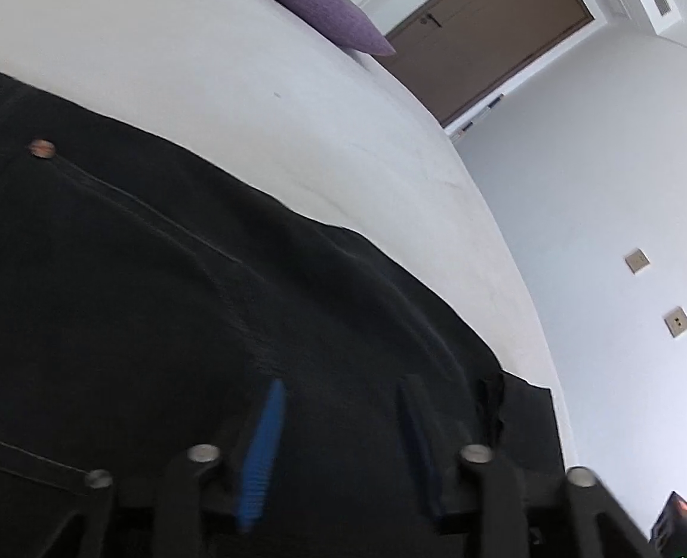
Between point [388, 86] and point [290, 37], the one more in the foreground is point [290, 37].
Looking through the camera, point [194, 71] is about 26.9 centimetres away.
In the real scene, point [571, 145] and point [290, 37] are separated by 217.5 centimetres, point to point.
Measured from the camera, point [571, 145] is 199.3 centimetres away.
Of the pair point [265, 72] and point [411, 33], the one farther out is point [411, 33].
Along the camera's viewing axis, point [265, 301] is 16.7 centimetres out.
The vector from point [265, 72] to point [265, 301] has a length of 32.8 centimetres.
